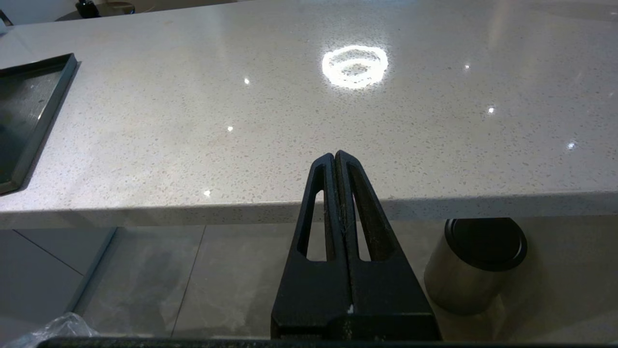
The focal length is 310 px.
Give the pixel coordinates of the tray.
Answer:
(24, 111)

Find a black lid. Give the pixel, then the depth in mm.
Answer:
[475,261], 791 mm

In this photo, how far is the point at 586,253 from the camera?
658 mm

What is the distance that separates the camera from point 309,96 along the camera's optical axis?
1.420 ft

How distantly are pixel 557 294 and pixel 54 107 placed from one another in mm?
1104

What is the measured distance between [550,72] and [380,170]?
0.947 feet

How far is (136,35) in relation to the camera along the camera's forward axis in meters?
0.663

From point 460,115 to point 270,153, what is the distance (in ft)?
0.755

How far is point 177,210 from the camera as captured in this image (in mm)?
328

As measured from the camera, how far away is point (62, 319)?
0.795m

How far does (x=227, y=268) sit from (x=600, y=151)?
111.3 cm

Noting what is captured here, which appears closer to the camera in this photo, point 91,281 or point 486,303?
point 486,303

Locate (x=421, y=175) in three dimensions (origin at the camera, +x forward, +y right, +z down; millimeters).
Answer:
(316, 110, 0)

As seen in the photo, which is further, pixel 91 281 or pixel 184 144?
pixel 91 281

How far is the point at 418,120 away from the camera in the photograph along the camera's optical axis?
0.374 meters

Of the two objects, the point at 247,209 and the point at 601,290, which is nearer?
the point at 247,209

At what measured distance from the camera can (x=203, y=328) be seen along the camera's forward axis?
1.028 meters

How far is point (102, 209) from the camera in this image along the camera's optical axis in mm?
335

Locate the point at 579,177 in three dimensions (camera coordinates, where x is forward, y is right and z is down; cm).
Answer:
(29.2, 25.1, 0.2)
